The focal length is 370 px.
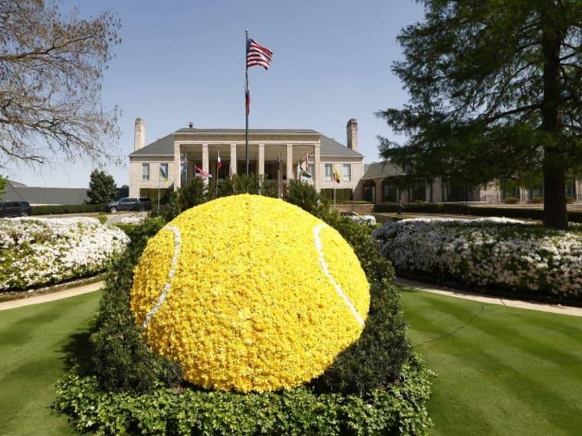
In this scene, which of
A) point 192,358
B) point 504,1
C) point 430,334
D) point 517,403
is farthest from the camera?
point 504,1

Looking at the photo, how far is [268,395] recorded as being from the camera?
400 cm

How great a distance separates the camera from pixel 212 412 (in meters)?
3.72

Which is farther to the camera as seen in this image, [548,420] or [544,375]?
[544,375]

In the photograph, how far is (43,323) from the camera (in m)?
7.22

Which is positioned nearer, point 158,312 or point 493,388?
point 158,312

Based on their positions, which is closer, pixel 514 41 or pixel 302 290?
pixel 302 290

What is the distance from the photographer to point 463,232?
12.2m

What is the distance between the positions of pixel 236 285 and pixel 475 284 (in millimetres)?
9560

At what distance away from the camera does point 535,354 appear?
6443mm

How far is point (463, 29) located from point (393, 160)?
16.2 ft

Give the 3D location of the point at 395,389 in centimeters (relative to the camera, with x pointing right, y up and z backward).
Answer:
(114, -193, -440)

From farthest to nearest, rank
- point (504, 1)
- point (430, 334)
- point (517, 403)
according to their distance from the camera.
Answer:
1. point (504, 1)
2. point (430, 334)
3. point (517, 403)

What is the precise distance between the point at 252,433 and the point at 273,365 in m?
0.66

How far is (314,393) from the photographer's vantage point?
14.0ft

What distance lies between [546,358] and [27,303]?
11030 mm

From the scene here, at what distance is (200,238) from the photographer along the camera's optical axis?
4402 mm

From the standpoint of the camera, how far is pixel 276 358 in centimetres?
400

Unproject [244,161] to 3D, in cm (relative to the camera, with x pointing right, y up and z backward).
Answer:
(-698, 829, -5210)

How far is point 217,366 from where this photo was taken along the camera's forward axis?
3.94 m

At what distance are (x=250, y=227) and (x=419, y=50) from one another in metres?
12.2

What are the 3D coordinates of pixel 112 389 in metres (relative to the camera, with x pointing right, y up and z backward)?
(-2.02, -1.93, -4.02)

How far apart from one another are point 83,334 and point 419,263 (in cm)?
1024
